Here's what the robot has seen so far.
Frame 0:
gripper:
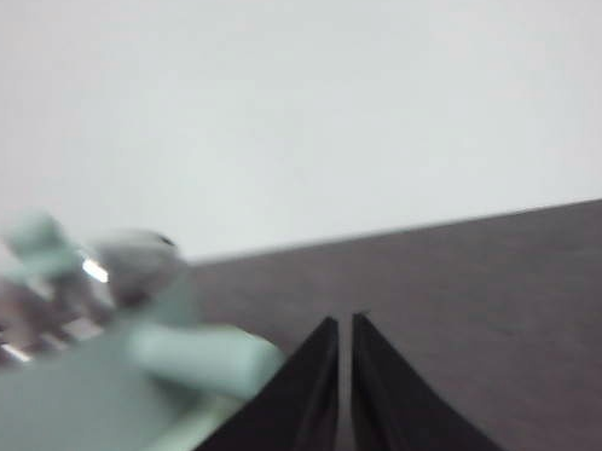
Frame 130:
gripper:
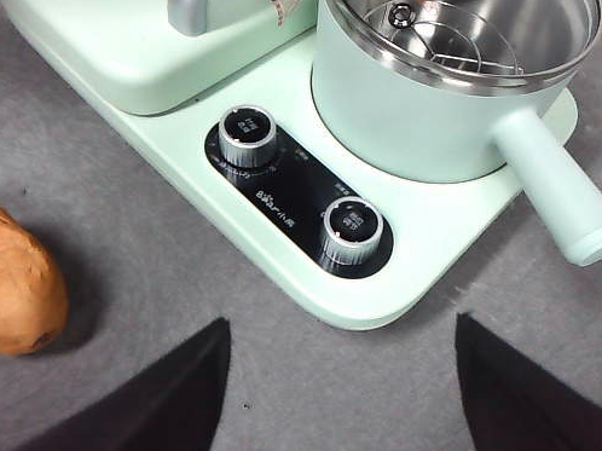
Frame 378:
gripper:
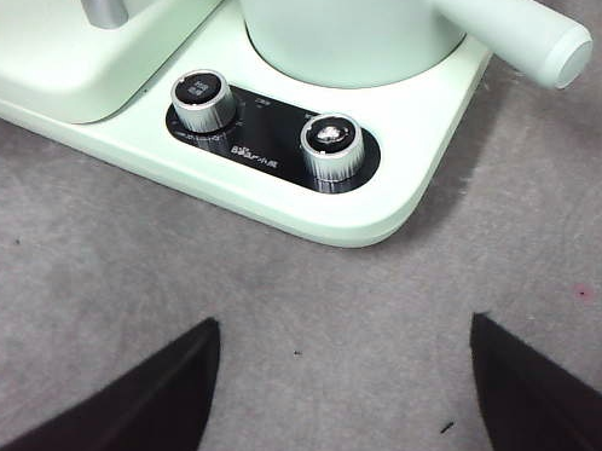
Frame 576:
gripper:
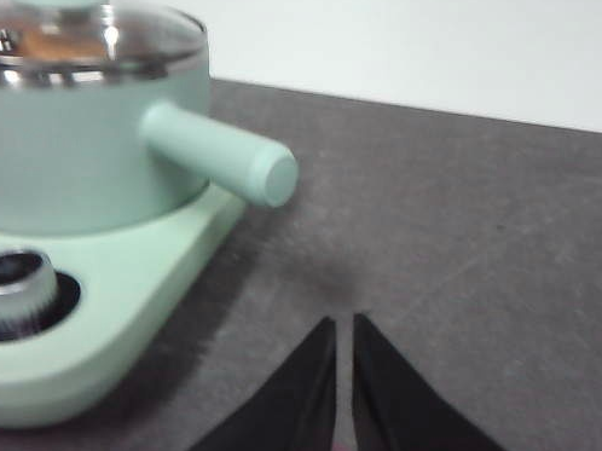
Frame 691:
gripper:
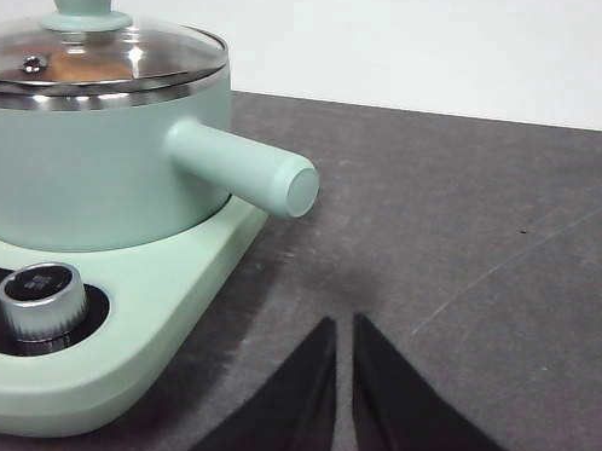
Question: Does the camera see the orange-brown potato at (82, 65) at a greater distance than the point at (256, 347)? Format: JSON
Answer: {"answer": false}

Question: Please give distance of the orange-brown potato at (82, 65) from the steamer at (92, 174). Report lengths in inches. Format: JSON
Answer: {"answer_in": 2.1}

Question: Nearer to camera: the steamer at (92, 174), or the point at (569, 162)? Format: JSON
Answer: {"answer": "steamer at (92, 174)"}

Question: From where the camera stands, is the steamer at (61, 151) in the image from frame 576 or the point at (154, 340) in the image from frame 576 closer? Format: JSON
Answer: {"answer": "steamer at (61, 151) in the image from frame 576"}

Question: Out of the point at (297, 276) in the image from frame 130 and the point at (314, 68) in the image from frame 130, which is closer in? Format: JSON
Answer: {"answer": "point at (297, 276) in the image from frame 130"}

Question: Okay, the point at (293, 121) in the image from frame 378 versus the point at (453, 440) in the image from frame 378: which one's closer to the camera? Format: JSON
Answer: {"answer": "point at (453, 440) in the image from frame 378"}

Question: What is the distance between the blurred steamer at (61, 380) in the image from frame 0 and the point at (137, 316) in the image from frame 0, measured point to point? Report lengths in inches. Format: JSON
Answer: {"answer_in": 1.9}

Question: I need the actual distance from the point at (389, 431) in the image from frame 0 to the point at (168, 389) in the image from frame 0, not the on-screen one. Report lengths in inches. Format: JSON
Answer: {"answer_in": 11.3}

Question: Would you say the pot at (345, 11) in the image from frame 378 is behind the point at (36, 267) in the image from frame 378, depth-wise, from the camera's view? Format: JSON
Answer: {"answer": false}

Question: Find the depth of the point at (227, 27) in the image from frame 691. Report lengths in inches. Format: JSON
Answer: {"answer_in": 28.8}

